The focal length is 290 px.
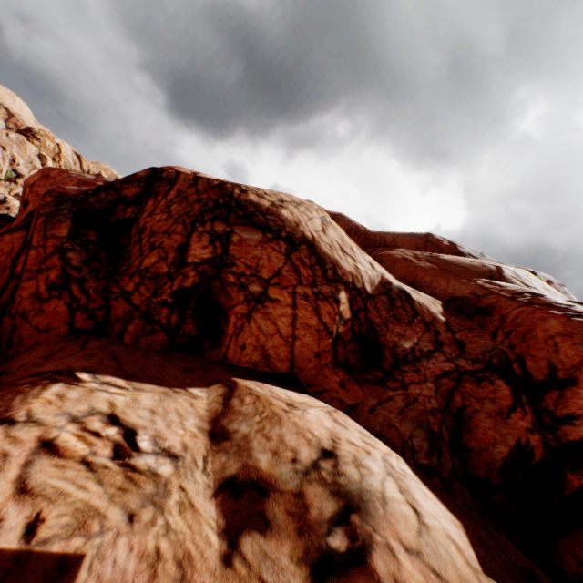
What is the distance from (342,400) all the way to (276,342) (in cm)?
263

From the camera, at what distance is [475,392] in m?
9.70

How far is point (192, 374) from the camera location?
709cm

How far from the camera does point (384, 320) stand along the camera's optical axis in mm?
10203

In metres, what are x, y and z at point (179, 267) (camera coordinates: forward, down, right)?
(8.12, -0.67, -3.11)

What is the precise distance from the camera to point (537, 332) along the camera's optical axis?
9906 mm

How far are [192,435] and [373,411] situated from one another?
546cm

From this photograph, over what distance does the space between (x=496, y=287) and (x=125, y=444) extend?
1496 cm

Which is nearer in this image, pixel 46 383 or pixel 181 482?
pixel 181 482

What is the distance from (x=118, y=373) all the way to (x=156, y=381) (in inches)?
29.5

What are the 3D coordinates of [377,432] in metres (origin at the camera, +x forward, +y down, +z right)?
(8.30, 4.01, 2.45)

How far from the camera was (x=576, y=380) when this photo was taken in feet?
28.9

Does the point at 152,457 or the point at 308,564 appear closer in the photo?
the point at 308,564

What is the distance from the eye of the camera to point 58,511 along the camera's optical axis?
3299 mm

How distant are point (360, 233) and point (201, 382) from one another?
19.2m

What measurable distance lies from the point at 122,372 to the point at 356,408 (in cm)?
629

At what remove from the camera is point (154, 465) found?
434 cm

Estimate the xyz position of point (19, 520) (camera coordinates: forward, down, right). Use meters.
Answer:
(3.11, 2.45, -2.90)

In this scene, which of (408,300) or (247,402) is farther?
(408,300)

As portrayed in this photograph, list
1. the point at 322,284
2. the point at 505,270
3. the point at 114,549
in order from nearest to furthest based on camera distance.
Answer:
the point at 114,549 < the point at 322,284 < the point at 505,270

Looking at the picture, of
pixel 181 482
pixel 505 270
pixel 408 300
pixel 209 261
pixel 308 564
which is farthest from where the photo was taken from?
pixel 505 270

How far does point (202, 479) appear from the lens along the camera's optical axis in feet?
14.5

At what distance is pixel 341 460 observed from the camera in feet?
16.3
